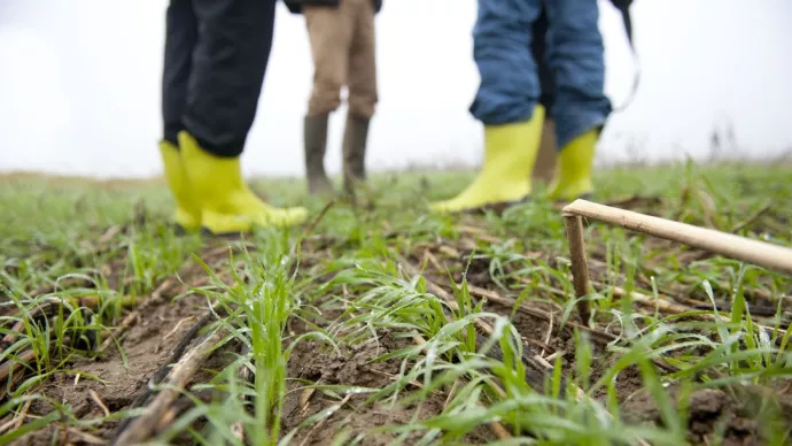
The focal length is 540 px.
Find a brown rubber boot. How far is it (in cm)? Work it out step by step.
Location: (316, 154)
Opposite edges: (315, 116), (318, 193)
Apparent size = √((318 - 315)² + (193 - 116)²) = 77 px
Real size ≈ 33.7 cm
Depth = focal length · real size / apparent size = 540 · 33.7 / 77 = 236.3 cm
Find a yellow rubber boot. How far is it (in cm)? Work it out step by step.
Location: (228, 193)
Opposite edges: (179, 146), (289, 225)
Apparent size = √((289 - 179)² + (225 - 146)²) = 135 px
Real size ≈ 37.4 cm
Depth = focal length · real size / apparent size = 540 · 37.4 / 135 = 149.6 cm
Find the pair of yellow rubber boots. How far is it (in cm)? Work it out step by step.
Location: (520, 167)
Opposite edges: (432, 205), (594, 148)
Apparent size = √((594 - 432)² + (205 - 148)²) = 172 px
Real size ≈ 52.1 cm
Depth = focal length · real size / apparent size = 540 · 52.1 / 172 = 163.6 cm
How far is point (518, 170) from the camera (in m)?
1.654
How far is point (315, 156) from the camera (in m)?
2.384
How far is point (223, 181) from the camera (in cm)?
150.3
